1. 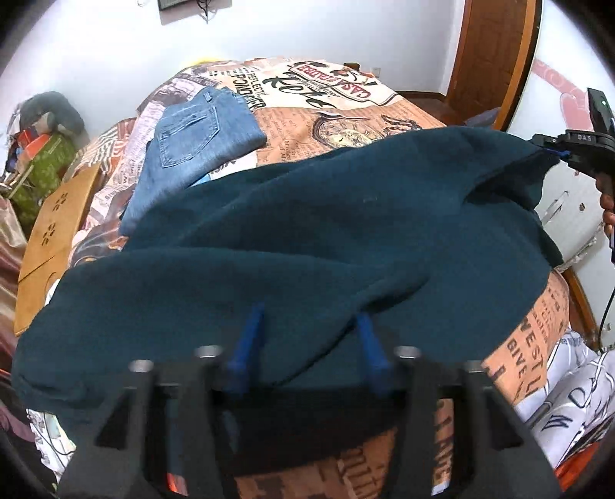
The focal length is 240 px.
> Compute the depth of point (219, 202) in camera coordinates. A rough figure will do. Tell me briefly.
Close to 194 millimetres.
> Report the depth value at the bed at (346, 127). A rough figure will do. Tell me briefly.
It's about 338 millimetres away.
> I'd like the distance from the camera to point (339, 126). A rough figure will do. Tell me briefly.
337 millimetres, roughly.
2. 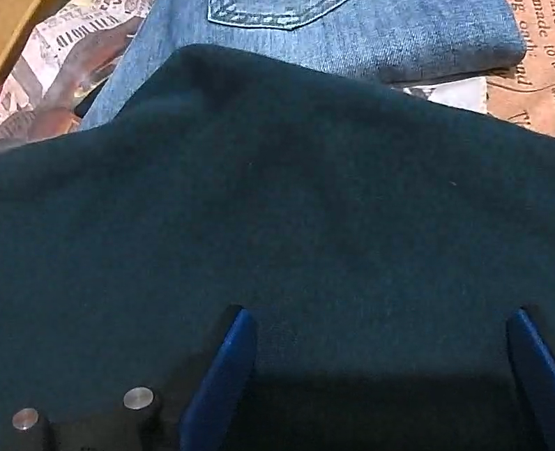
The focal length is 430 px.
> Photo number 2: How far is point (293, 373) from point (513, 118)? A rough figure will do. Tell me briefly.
My estimate is 127 millimetres.
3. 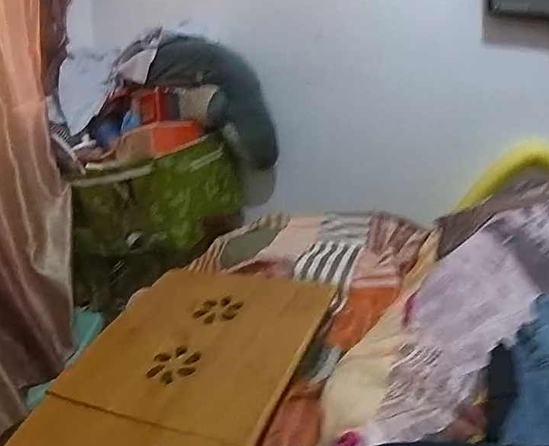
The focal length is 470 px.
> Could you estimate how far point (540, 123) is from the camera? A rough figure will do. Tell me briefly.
Around 1252 millimetres.
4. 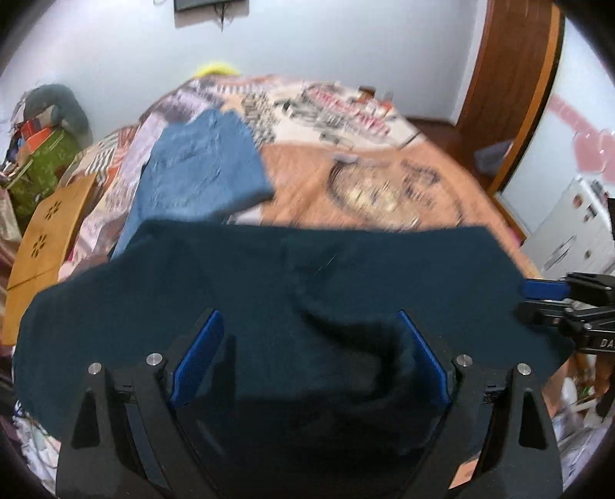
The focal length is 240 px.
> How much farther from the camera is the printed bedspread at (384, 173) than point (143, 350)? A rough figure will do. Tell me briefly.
Roughly 208 millimetres farther from the camera.
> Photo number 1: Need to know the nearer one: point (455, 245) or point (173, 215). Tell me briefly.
That would be point (455, 245).
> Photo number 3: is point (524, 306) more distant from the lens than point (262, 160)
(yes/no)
no
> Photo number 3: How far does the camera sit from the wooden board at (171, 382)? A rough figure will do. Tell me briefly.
I'd say 556 millimetres.
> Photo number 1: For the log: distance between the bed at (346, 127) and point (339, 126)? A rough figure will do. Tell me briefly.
It comes to 11 millimetres.
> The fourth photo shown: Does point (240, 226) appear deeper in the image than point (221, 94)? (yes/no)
no
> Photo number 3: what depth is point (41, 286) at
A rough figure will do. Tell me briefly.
I'd say 1365 millimetres.
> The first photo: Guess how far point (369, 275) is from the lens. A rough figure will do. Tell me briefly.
139 millimetres, roughly.
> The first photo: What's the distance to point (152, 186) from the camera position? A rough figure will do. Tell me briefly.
Its depth is about 272 millimetres.
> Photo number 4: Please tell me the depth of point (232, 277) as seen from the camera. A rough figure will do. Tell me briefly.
168 millimetres from the camera.
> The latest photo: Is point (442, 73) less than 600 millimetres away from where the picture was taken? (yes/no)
no
